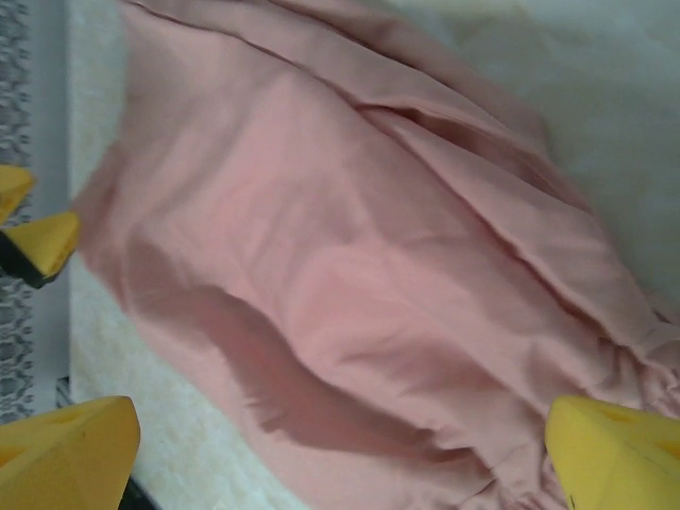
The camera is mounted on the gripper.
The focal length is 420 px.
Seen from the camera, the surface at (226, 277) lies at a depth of 32.1 centimetres.
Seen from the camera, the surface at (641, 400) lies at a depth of 14.0 centimetres.
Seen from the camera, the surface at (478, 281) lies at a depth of 15.6 centimetres.
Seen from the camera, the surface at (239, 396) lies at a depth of 24.8 centimetres.
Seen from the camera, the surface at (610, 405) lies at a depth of 8.4 centimetres.
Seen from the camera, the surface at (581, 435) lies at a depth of 8.2 centimetres.
